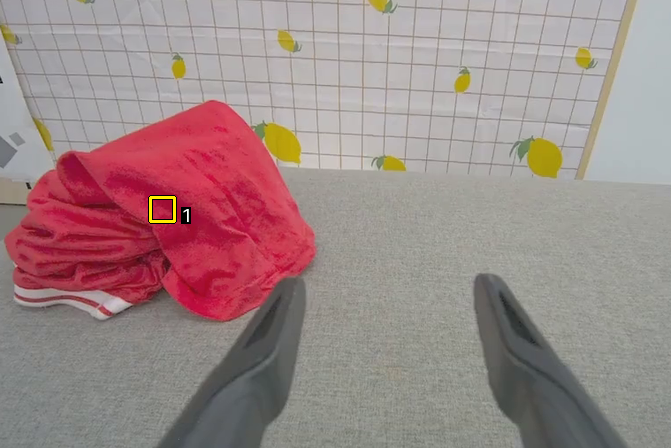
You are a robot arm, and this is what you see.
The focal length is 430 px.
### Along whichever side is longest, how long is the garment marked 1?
~17.6 cm

